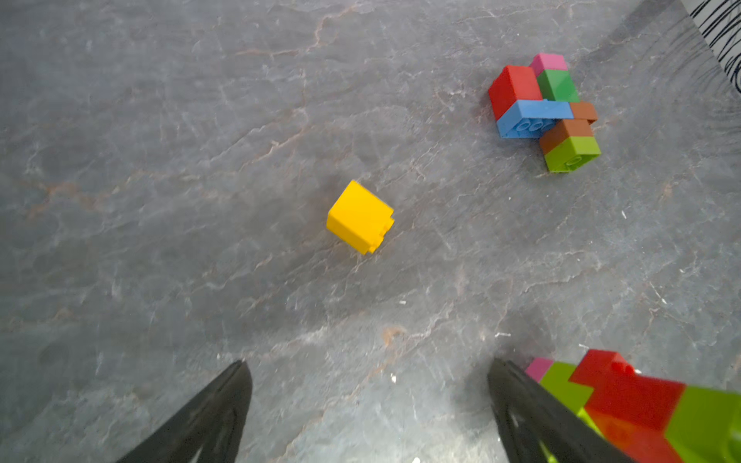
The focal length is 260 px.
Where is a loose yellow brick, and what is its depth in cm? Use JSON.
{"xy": [359, 216], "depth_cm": 18.8}
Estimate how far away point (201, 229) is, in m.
0.194
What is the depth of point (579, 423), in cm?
6.3
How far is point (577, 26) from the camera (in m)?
0.362
